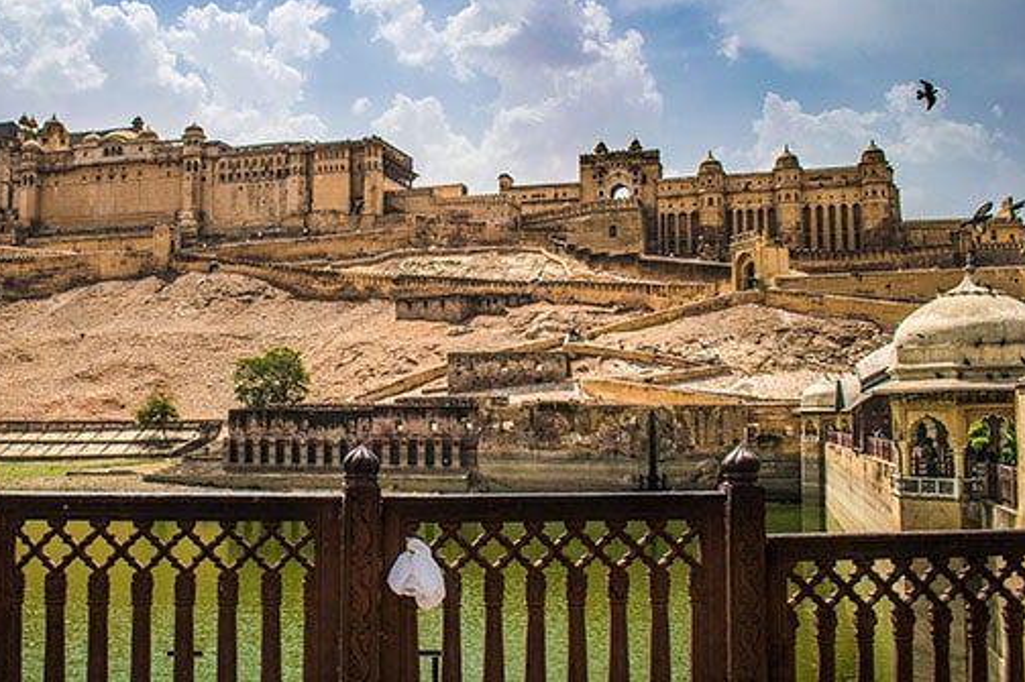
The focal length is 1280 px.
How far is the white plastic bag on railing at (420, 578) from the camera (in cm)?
625.4
